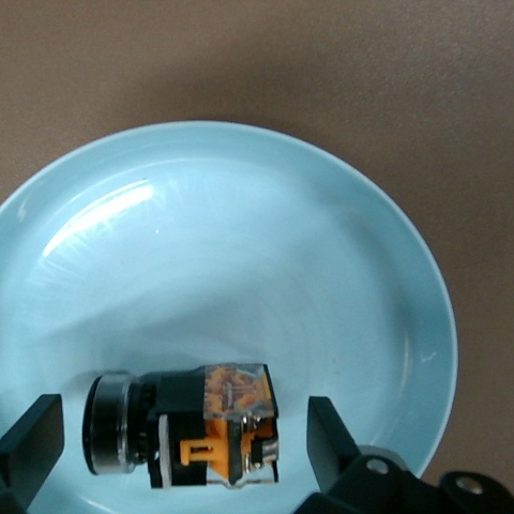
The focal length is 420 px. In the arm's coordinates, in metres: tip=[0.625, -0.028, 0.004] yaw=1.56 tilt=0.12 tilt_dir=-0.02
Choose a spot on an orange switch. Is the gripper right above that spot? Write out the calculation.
Orange switch: at (182, 427)
Going straight down, the gripper lands at: (185, 418)
Offset right in the image ≈ 0.001 m
Offset up in the image ≈ 0.013 m (measured in the arm's xy plane; from this camera angle, the point appears below the landing spot)
Image right, in the arm's axes = (cos(yaw), sin(yaw)) = (cos(1.56), sin(1.56)) = (0.011, 1.000)
Image up, in the arm's axes = (-sin(yaw), cos(yaw)) = (-1.000, 0.011)
Move = offset right · image right + offset up · image up = 0.001 · (0.011, 1.000) + 0.013 · (-1.000, 0.011) = (-0.013, 0.001) m
New position = tip + move = (0.625, -0.028) + (-0.013, 0.001) = (0.612, -0.027) m
Distance to move = √((-0.013)² + 0.001²) = 0.013 m
Lined up (within 0.02 m)? 0.013 < 0.02, so yes
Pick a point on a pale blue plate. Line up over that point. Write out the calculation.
Pale blue plate: at (186, 236)
Going straight down, the gripper lands at: (185, 418)
Offset right in the image ≈ 0.003 m
Offset up in the image ≈ 0.073 m
Image right, in the arm's axes = (cos(yaw), sin(yaw)) = (cos(1.56), sin(1.56)) = (0.011, 1.000)
Image up, in the arm's axes = (-sin(yaw), cos(yaw)) = (-1.000, 0.011)
Move = offset right · image right + offset up · image up = 0.003 · (0.011, 1.000) + 0.073 · (-1.000, 0.011) = (-0.073, 0.004) m
New position = tip + move = (0.625, -0.028) + (-0.073, 0.004) = (0.552, -0.024) m
Distance to move = √((-0.073)² + 0.004²) = 0.073 m
Lined up already (within 0.02 m)? 0.073 ≥ 0.02, so no
